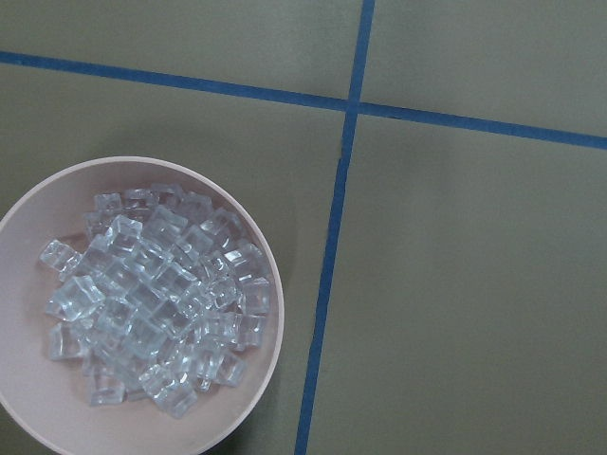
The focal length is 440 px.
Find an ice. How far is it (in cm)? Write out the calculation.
Position in the image: (77, 299)
Edge pixels: (61, 286), (86, 314)
Apparent size = √((86 − 61)² + (314 − 286)²) = 38 px
True size ≈ 2.6 cm
Depth = focal length × true size ÷ apparent size = 440 × 2.6 ÷ 38 = 30.1 cm
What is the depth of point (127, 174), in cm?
30.6
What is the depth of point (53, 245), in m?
0.328
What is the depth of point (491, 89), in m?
0.374
